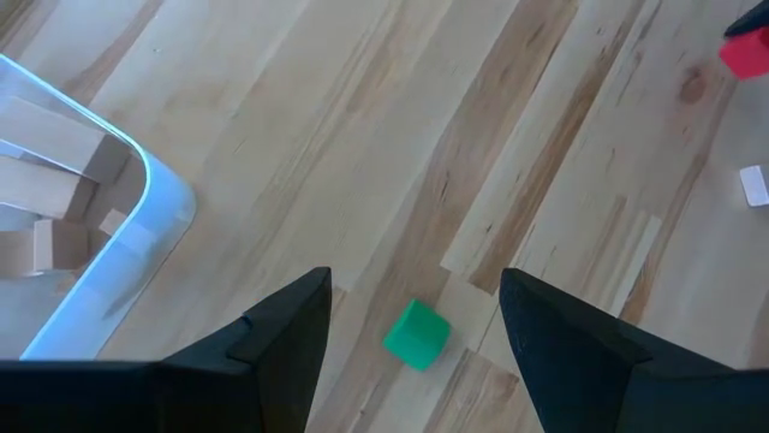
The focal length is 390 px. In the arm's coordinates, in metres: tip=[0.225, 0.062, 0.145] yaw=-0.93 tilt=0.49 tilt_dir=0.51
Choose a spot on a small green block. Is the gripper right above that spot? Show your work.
Small green block: at (417, 333)
Spot straight below the gripper: (386, 280)
Offset right in the image ≈ 0.019 m
Offset up in the image ≈ -0.035 m
Image right, in the arm's axes = (cos(yaw), sin(yaw)) = (cos(-0.93), sin(-0.93)) = (0.598, -0.802)
Image up, in the arm's axes = (-sin(yaw), cos(yaw)) = (0.802, 0.598)
Move = offset right × image right + offset up × image up = 0.019 × (0.598, -0.802) + (-0.035) × (0.802, 0.598) = (-0.017, -0.036) m
Target = tip + move = (0.225, 0.062) + (-0.017, -0.036) = (0.208, 0.026) m
Distance to move = √((-0.017)² + (-0.036)²) = 0.040 m
Lined up (within 0.02 m)? 0.040 ≥ 0.02, so no
